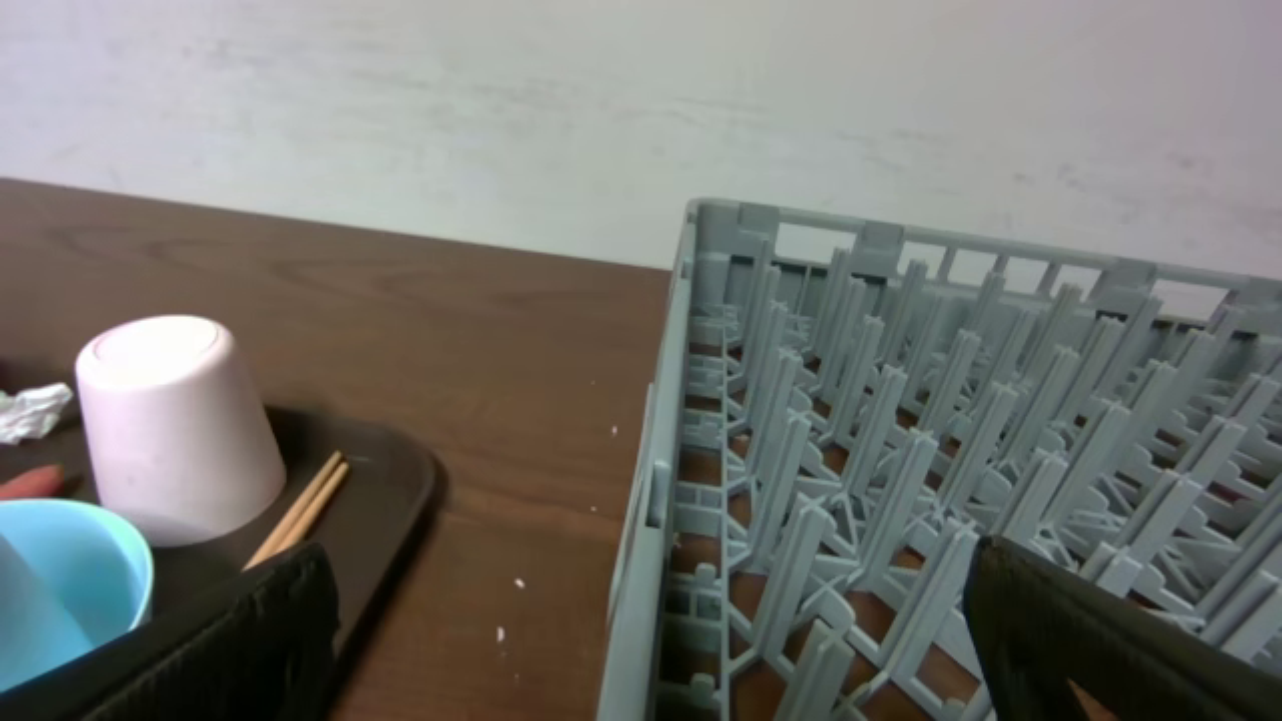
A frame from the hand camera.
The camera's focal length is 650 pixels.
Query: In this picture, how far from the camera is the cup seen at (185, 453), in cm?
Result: Looks like 26.9cm.
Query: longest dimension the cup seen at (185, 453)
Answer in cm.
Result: Around 10.0cm, longest side.
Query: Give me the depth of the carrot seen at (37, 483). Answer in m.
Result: The camera is 0.289m from the carrot seen at (37, 483).
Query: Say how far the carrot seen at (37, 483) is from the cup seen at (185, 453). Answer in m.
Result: Approximately 0.084m.
